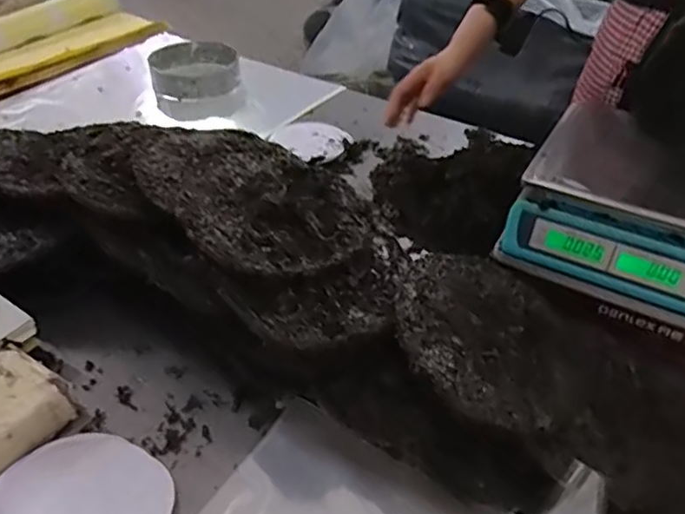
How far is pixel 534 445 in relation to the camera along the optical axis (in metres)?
0.506

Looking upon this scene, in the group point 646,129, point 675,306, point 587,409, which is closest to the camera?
point 587,409

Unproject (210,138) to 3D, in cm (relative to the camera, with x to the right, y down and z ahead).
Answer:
(-15.8, -14.2, 74.0)

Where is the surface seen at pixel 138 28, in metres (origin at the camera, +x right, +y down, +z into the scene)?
(-0.470, -0.528, 1.432)

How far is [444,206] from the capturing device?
33.69 inches

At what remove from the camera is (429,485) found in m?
0.600

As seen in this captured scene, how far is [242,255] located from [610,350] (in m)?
0.387

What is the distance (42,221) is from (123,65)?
647 millimetres

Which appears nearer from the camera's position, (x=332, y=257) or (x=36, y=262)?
(x=332, y=257)

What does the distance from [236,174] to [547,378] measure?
37.8 centimetres

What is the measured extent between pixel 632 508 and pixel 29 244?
69.9 centimetres

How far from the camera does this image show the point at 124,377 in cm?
67.6

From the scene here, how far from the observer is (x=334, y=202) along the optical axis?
64.9 centimetres

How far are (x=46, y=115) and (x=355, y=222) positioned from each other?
0.850 m

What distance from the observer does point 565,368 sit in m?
0.574

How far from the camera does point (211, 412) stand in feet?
2.098

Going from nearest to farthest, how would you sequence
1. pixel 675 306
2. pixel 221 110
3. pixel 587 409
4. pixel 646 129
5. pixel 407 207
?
pixel 587 409 → pixel 675 306 → pixel 646 129 → pixel 407 207 → pixel 221 110

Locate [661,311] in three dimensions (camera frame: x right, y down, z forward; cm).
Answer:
(34.6, 5.9, 65.5)

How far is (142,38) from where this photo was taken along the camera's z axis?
1.406 metres

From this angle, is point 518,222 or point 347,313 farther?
point 518,222

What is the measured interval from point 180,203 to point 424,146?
547 mm

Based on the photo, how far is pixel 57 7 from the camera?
1.443 m

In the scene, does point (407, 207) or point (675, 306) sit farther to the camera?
point (407, 207)
